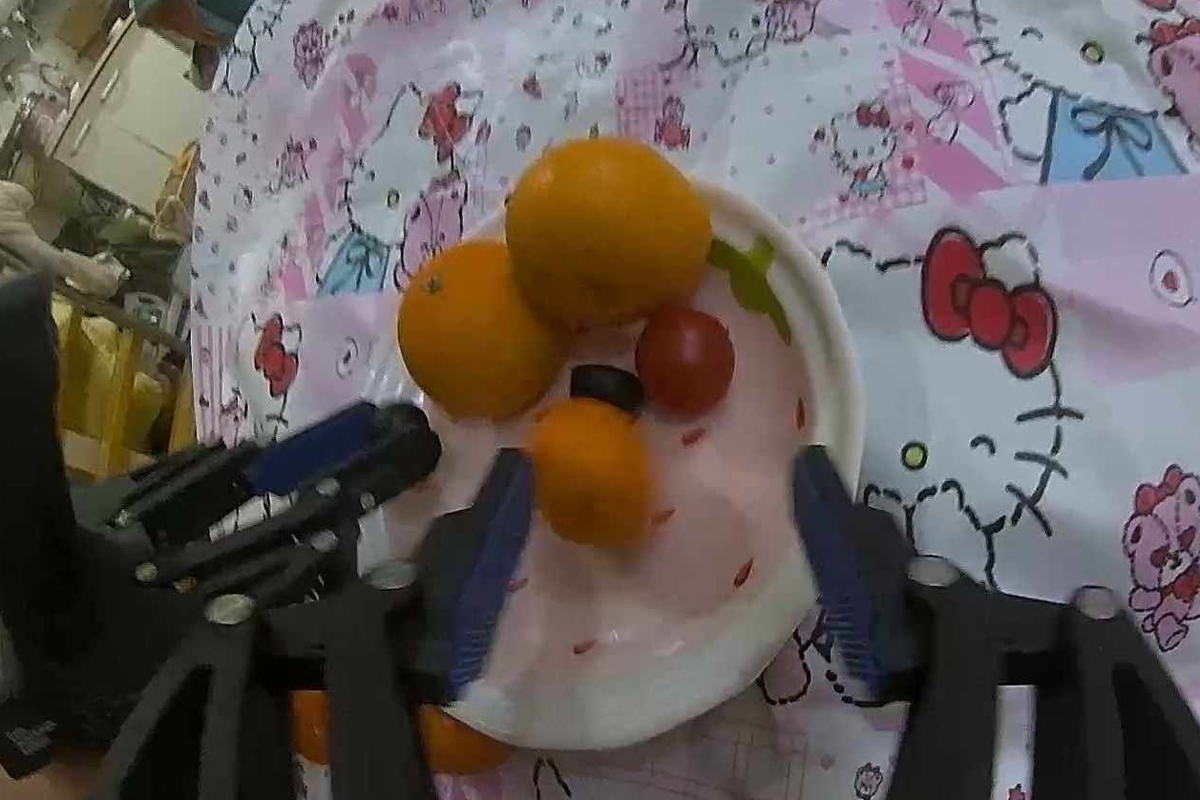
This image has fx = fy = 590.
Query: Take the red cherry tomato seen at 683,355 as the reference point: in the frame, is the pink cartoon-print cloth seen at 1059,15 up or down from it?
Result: up
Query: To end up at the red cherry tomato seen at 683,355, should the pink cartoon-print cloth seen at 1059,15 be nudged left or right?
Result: left
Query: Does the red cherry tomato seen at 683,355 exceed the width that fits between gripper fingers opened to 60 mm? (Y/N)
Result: N
